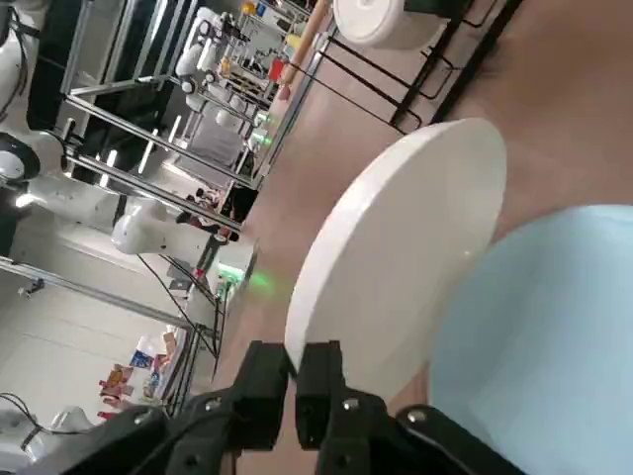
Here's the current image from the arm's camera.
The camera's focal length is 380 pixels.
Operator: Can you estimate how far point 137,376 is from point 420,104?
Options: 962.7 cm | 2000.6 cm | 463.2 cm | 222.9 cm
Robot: 222.9 cm
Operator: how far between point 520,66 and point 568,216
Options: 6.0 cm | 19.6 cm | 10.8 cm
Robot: 19.6 cm
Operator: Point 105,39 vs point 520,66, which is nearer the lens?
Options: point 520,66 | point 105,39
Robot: point 520,66
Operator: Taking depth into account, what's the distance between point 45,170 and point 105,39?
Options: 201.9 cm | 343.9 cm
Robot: 343.9 cm
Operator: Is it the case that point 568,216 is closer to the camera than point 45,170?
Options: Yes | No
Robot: Yes
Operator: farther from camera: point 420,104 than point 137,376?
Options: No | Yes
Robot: No
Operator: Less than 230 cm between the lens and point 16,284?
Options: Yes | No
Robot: No
